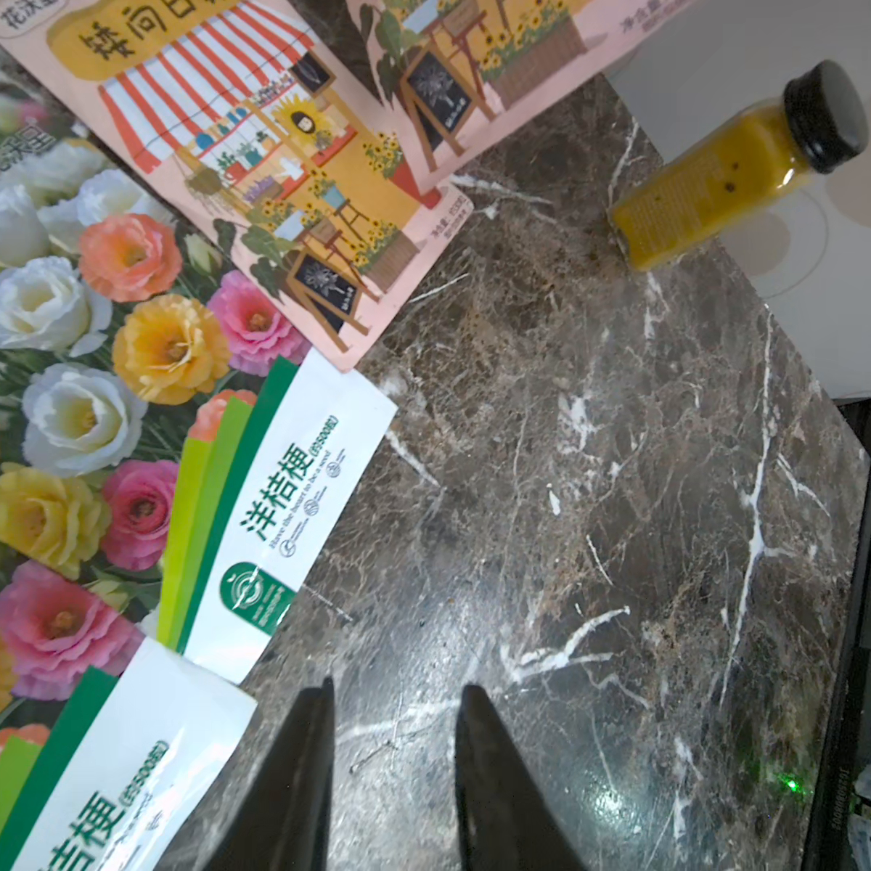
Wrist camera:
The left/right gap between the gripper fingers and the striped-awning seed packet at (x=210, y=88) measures 0.073 m left.
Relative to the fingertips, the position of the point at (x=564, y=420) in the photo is higher.
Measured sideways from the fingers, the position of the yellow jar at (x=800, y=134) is 0.180 m right.
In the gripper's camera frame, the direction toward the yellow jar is up.
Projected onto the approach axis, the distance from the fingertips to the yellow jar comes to 0.184 m.
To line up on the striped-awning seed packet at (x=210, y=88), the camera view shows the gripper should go up.
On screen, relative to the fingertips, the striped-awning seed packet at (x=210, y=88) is higher.
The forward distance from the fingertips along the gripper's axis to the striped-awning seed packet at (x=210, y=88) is 0.174 m.
